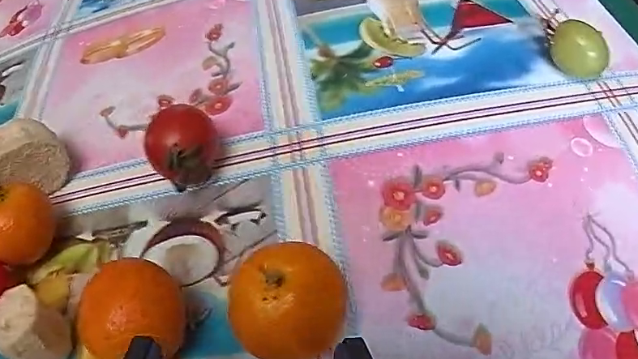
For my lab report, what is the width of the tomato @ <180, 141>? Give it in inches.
1.2 inches.
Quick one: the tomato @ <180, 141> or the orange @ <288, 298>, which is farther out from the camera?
The tomato.
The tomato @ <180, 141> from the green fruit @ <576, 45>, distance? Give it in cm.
17.1 centimetres.
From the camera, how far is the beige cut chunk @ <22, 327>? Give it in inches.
5.8 inches.
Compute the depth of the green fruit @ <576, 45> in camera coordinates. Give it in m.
0.168 metres.
